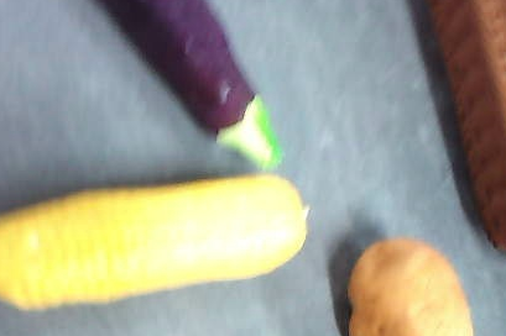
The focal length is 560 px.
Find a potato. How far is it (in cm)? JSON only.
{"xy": [411, 324], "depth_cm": 26.9}
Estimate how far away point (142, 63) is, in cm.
26.7
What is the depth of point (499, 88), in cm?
33.7
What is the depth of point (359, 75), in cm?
35.4
